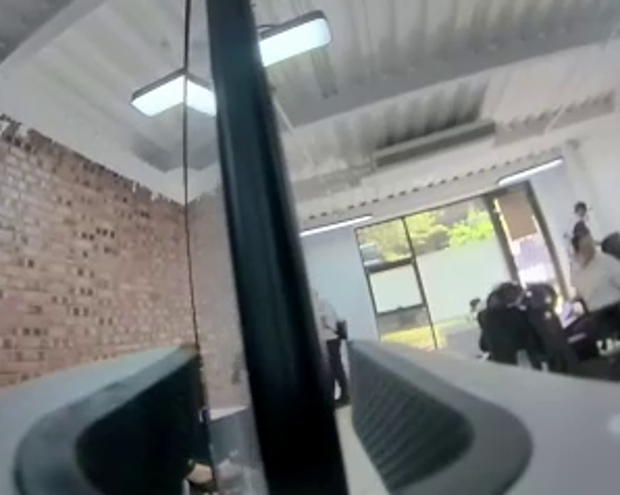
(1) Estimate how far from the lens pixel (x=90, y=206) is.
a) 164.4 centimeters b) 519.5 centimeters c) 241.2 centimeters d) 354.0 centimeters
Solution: a) 164.4 centimeters
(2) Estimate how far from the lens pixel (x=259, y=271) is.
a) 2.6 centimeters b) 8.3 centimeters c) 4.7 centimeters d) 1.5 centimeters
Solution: b) 8.3 centimeters
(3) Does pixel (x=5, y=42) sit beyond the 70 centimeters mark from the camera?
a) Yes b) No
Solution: a) Yes
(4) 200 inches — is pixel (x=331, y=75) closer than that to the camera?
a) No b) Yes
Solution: b) Yes
